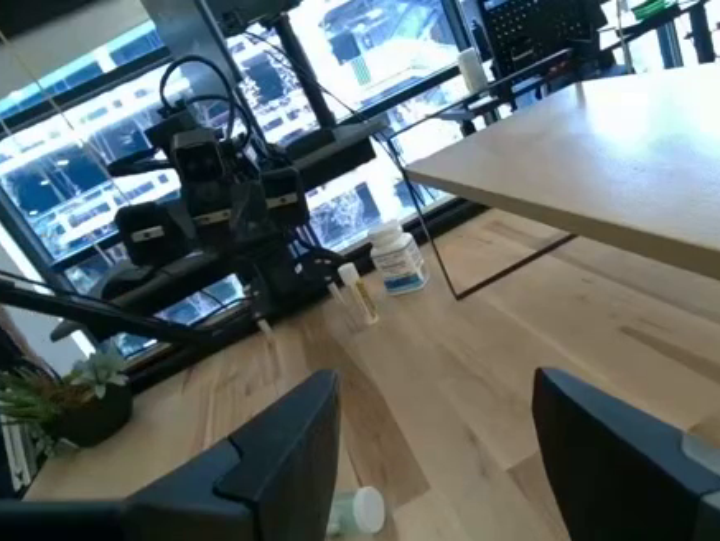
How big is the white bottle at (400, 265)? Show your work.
Physical size ≈ 8.3 cm
Edge pixels: (383, 225), (411, 290)
Apparent size = √((411 - 383)² + (290 - 225)²) = 71 px
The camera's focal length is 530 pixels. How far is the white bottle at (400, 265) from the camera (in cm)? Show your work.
Depth = focal length × physical size / apparent size = 530 × 8.3 / 71 = 62.0 cm
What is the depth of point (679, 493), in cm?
6.2
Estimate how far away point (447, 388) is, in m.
0.43
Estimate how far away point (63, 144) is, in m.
2.58
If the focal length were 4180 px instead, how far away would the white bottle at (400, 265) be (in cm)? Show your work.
Depth = focal length × physical size / apparent size = 4180 × 8.3 / 71 = 488.6 cm
